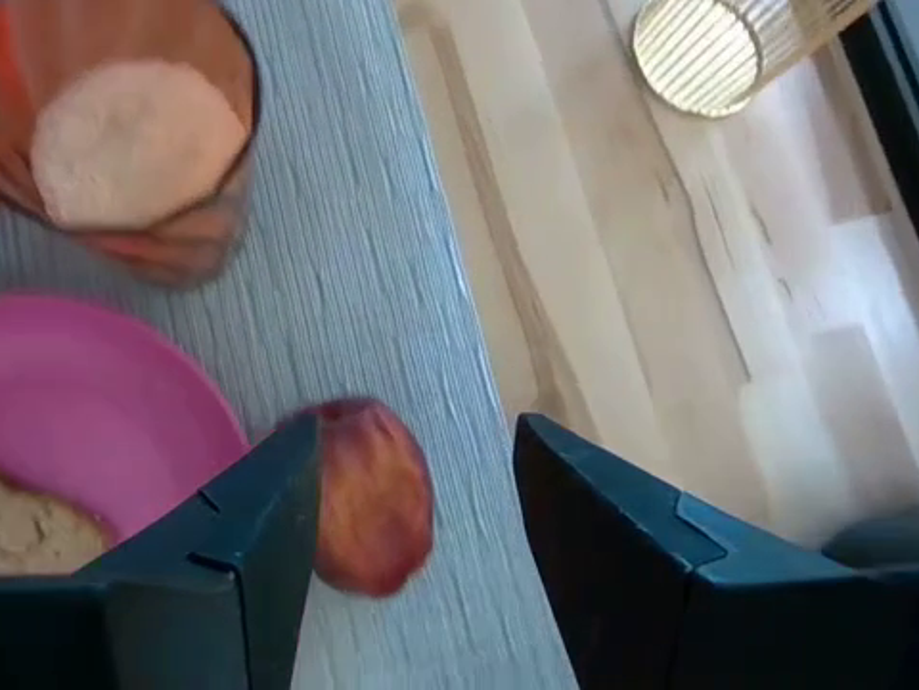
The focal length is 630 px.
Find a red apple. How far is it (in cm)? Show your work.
Position in the image: (376, 493)
Endpoints: (367, 400), (377, 597)
Size in the image = √((377 - 367)² + (597 - 400)²) = 197 px
Real size ≈ 7.5 cm
Depth = focal length · real size / size in the image = 630 · 7.5 / 197 = 24.0 cm
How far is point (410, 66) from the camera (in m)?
0.324
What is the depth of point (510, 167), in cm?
32.2
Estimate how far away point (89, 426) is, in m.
0.272
